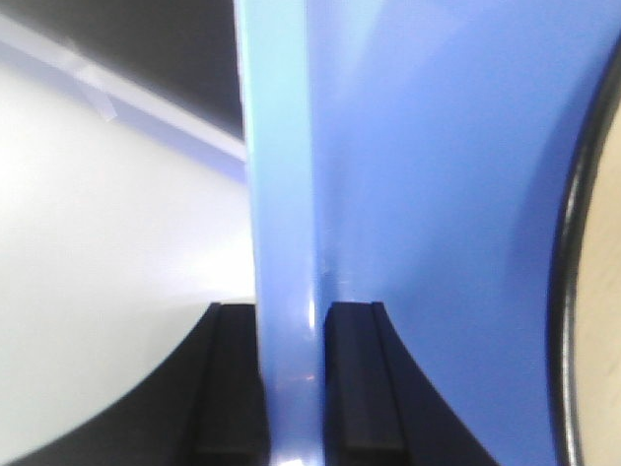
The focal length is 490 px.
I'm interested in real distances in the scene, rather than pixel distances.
Measured point to point, the spot at pixel <215, 309> and the spot at pixel <371, 222> are 60mm apart.
Measured point to point, the spot at pixel <517, 235> and the spot at pixel <354, 141> are 58mm apart.
Measured point to point, the spot at pixel <480, 138> and the spot at pixel <264, 412> are 103mm apart.
The distance between the camera and the spot at pixel <215, 309> comes out to 101mm.
By my estimate, the spot at pixel <264, 412> is 81mm from the camera.
The camera sees the spot at pixel <480, 138> at a depth of 144mm.
In camera coordinates, the spot at pixel <354, 141> has a depth of 138mm.
In this image, the depth of the spot at pixel <371, 222> is roughly 143mm.
